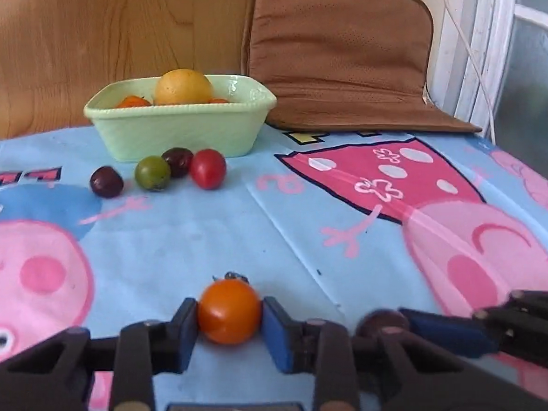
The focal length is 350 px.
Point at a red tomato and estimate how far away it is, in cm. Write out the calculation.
Position in the image: (208, 169)
Edges: (207, 149), (207, 189)
Size in pixels = 189 − 149 = 40 px
Actual size ≈ 3.0 cm
Distance from the camera = focal length × actual size / size in pixels = 350 × 3.0 / 40 = 26.2 cm
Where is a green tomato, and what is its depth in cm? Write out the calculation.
Position in the image: (152, 172)
Edges: (134, 173), (170, 173)
Size in pixels = 170 − 134 = 36 px
Actual size ≈ 2.6 cm
Distance from the camera = focal length × actual size / size in pixels = 350 × 2.6 / 36 = 25.3 cm
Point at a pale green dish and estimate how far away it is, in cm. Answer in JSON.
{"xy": [179, 126], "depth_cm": 27.0}
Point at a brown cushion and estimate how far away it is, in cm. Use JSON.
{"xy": [338, 46], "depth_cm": 46.0}
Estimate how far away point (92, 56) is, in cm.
38.4
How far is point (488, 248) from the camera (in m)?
0.211
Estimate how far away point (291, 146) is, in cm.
33.0
